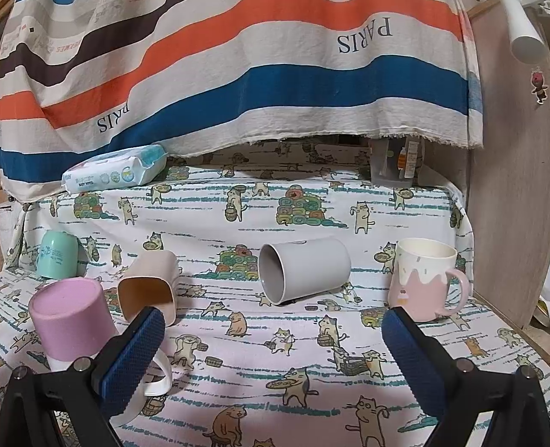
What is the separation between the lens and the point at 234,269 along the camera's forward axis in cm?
42.6

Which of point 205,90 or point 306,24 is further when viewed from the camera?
point 205,90

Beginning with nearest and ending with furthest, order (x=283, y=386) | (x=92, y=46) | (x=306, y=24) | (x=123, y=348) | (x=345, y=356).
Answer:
(x=123, y=348), (x=283, y=386), (x=345, y=356), (x=306, y=24), (x=92, y=46)

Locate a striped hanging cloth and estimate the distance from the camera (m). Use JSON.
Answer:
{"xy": [231, 51], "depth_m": 0.356}

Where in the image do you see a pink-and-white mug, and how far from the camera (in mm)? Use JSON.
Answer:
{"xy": [423, 282], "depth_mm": 267}

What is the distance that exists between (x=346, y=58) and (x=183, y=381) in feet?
1.611

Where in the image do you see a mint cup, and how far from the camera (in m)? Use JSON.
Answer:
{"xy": [56, 254], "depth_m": 0.355}

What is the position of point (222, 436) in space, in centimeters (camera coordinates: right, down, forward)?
(-3.9, 15.5, 14.3)

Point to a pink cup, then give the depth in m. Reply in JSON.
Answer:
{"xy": [69, 320], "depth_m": 0.112}

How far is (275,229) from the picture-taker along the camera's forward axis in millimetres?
410

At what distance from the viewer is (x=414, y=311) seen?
0.916ft

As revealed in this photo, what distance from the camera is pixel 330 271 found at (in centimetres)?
33.8

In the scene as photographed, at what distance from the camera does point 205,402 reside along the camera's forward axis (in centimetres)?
17.6

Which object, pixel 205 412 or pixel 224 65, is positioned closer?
pixel 205 412

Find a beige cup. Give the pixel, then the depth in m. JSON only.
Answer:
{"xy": [150, 286], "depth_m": 0.318}

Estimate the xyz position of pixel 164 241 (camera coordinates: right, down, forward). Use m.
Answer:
(-0.190, 0.031, 0.426)

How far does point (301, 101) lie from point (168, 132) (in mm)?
256

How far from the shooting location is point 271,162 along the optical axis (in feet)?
1.753

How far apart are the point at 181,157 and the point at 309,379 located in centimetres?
44.2

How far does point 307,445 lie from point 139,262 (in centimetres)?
28.6

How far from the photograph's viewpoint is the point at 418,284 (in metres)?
0.272

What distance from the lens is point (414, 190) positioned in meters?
0.392

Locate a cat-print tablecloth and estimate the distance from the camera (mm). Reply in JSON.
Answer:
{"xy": [274, 372], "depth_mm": 218}
